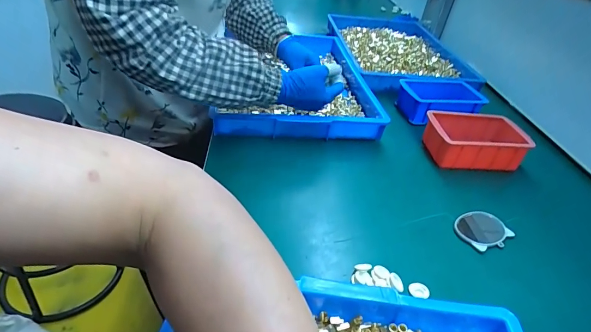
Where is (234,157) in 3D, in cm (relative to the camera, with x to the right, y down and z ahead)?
(-10.3, -1.4, 61.3)

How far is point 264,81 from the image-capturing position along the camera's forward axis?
1.661 feet

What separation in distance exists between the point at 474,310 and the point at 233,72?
0.383 metres

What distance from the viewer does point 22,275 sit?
1.040 metres

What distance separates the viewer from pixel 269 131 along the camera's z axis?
1.921ft

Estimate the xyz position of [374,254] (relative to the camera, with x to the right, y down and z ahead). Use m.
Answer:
(0.092, 0.104, 0.425)

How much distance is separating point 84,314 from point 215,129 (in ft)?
3.058

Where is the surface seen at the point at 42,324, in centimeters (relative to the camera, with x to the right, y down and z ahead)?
(-76.5, 48.1, 109.9)

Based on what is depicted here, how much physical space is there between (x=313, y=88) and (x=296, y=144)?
0.109m

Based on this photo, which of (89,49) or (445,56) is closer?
(89,49)

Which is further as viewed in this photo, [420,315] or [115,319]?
[115,319]

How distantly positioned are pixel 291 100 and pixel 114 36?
25.3 cm

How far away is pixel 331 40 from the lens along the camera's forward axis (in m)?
0.944

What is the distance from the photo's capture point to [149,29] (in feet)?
1.303

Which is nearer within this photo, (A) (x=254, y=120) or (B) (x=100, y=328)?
(A) (x=254, y=120)

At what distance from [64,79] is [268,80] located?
342 mm

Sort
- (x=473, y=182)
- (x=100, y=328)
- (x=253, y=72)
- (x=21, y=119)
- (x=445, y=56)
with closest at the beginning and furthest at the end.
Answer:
(x=21, y=119), (x=253, y=72), (x=473, y=182), (x=445, y=56), (x=100, y=328)

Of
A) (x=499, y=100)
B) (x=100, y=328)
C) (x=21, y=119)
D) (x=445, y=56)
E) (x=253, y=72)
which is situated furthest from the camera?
(x=100, y=328)

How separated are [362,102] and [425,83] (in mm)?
159

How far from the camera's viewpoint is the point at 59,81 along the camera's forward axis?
0.590 m

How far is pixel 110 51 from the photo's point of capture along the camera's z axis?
0.417m

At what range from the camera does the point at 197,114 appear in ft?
2.186

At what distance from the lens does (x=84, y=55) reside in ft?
1.792
